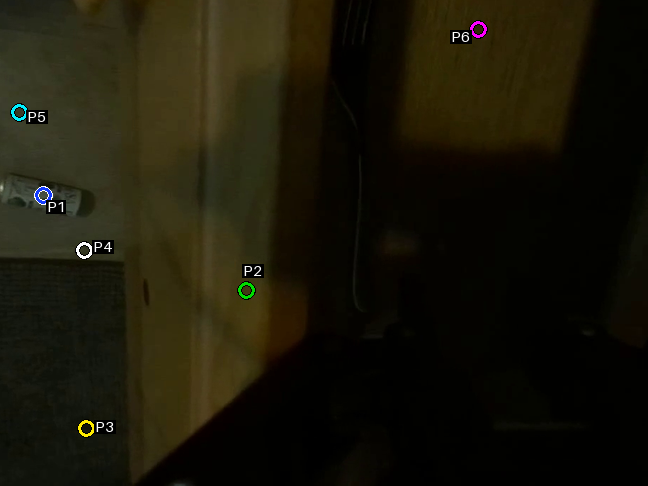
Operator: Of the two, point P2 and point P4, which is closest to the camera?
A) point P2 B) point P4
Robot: A
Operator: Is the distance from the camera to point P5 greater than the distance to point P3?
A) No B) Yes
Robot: A
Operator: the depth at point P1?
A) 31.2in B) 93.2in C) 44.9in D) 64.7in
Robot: A
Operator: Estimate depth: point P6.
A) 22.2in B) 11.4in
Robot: B
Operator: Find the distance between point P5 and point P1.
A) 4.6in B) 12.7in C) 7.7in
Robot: A
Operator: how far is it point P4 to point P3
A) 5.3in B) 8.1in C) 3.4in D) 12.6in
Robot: D
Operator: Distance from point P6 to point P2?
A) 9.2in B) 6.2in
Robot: A
